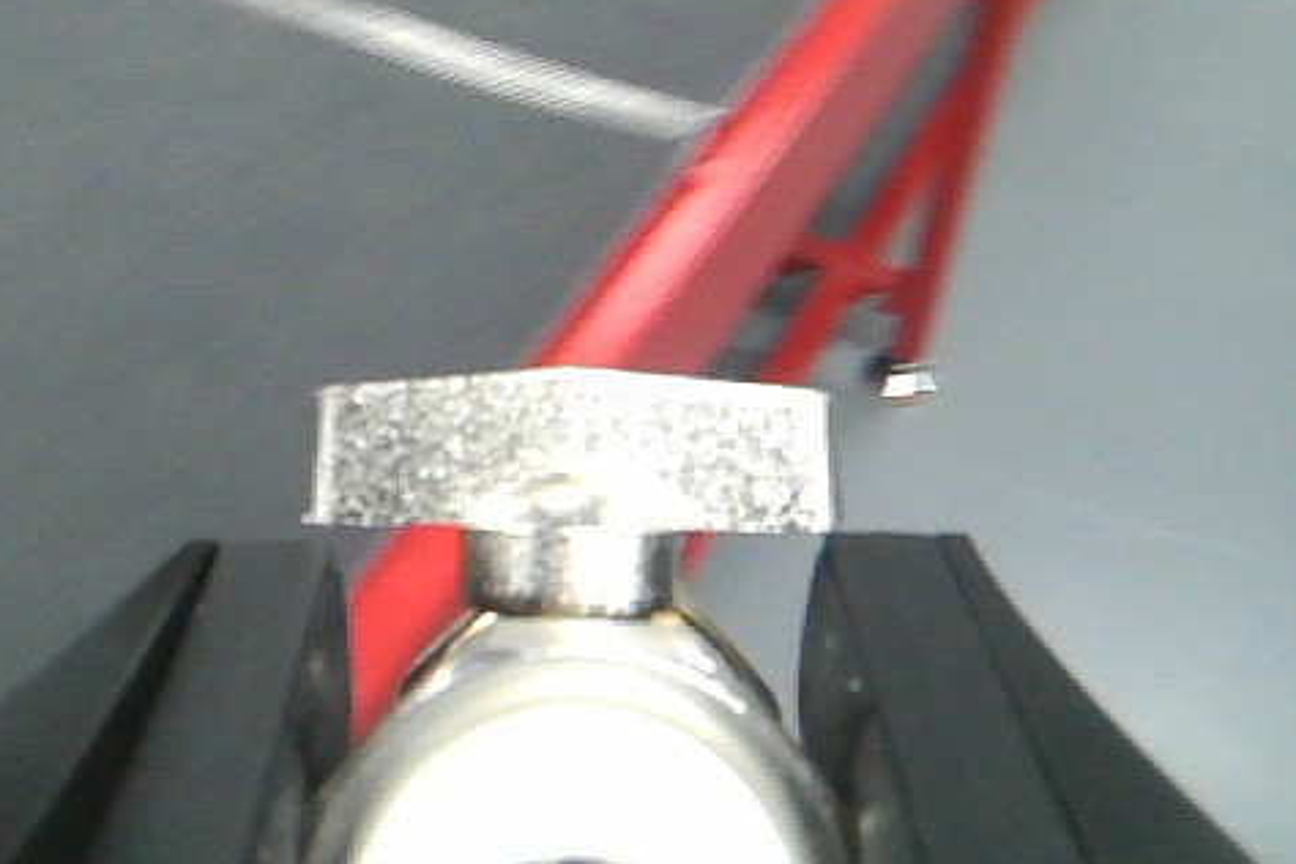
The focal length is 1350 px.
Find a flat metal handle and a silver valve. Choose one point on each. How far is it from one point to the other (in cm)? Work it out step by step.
Flat metal handle: pixel (572, 452), depth ≈ 11.4 cm
Silver valve: pixel (572, 764), depth ≈ 9.5 cm
Gap in the image plane ≈ 1.9 cm
Depth gap = 11.4 - 9.5 = 1.9 cm
Distance = sqrt(gap in the image plane^2 + depth gap^2) = sqrt(1.9^2 + 1.9^2) = 2.7 cm
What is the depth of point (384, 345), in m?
0.527
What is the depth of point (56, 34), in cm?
71.2
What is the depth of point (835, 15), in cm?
72.6
